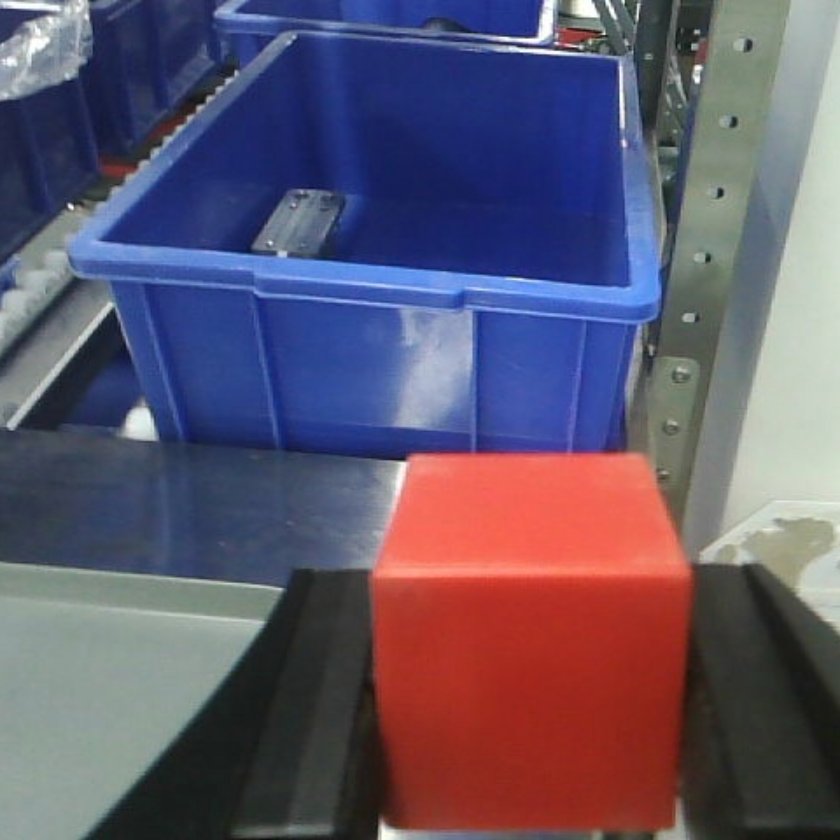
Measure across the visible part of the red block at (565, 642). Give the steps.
Physical span ~ 3.3 cm
Edge pixels: (373, 642), (688, 642)
Span in the image = 688 - 373 = 315 px
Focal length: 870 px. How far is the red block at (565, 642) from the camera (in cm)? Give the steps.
Depth = focal length * physical span / span in the image = 870 * 3.3 / 315 = 9.1 cm
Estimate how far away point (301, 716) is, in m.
0.088
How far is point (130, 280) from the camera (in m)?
0.495
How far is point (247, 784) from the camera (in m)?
0.077
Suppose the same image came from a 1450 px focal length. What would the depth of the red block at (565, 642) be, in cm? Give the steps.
Depth = focal length * physical span / span in the image = 1450 * 3.3 / 315 = 15.2 cm
